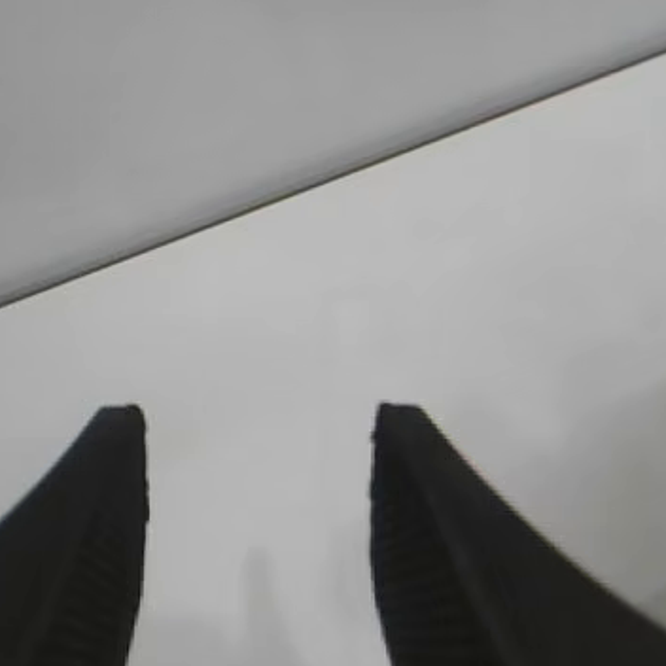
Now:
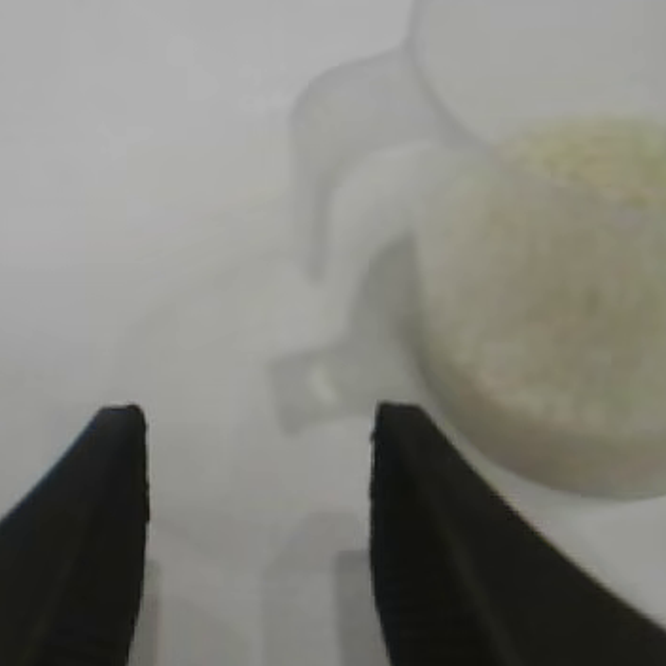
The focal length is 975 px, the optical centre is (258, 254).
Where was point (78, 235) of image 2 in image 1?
out of view
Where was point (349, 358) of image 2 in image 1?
out of view
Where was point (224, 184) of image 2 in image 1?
out of view
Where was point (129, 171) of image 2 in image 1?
out of view
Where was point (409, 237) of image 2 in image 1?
out of view
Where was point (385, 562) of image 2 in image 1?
on the gripper
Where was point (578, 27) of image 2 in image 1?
out of view
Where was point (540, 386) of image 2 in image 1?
out of view
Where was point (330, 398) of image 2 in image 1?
out of view
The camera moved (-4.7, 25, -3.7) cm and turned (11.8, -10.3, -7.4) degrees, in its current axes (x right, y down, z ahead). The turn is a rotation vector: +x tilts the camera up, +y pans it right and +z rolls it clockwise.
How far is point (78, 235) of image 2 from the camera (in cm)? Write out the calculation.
Same point in image 1: out of view, so can't triangulate
Depth: about 22.3 cm
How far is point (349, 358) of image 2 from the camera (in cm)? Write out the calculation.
Same point in image 1: out of view, so can't triangulate
Depth: about 19.1 cm
